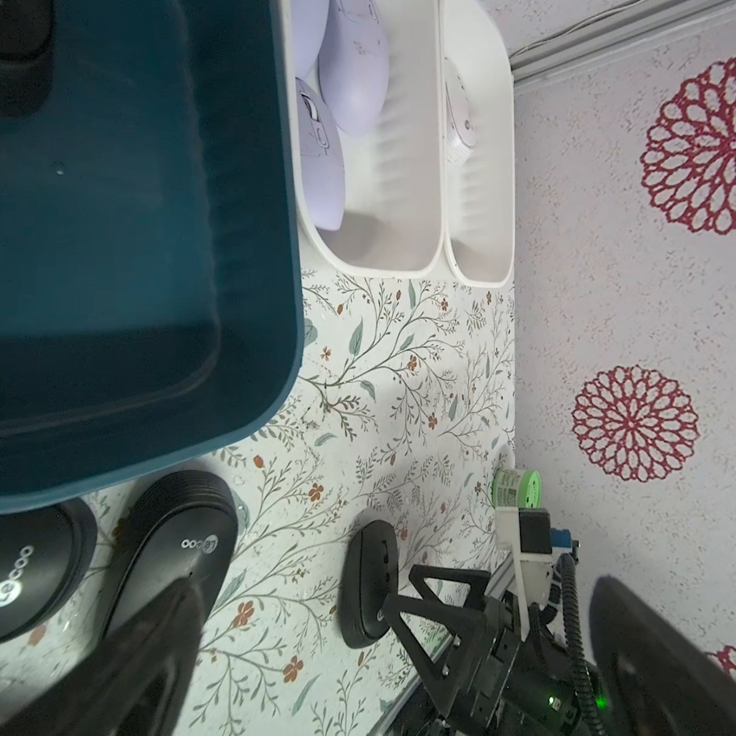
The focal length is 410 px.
If the black mouse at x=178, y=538 were slid right in the camera's view with the gripper held still, would the two get closer? Answer: yes
Sliding the black mouse straight sideways out of the frame, which way is the longer trip, left or right? Answer: right
Of the two sideways gaps around the small teal bin at x=72, y=310, is the gap to the left border the smaller one? Answer: yes
